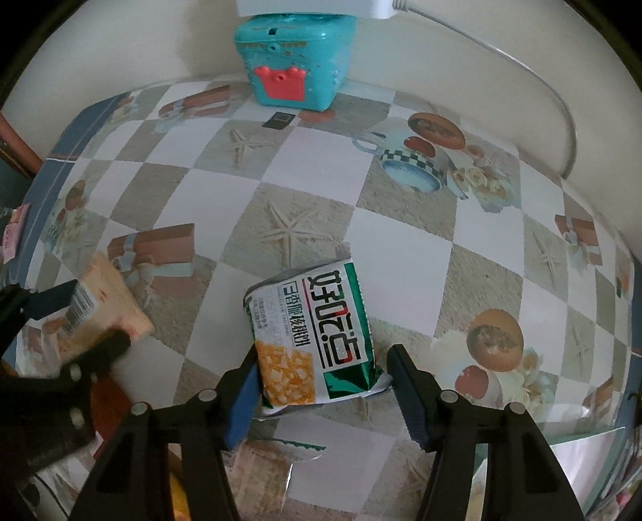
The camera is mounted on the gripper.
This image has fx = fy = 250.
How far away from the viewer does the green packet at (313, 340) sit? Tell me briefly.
It's roughly 9.9 cm from the lens.
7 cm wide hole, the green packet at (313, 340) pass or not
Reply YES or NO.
YES
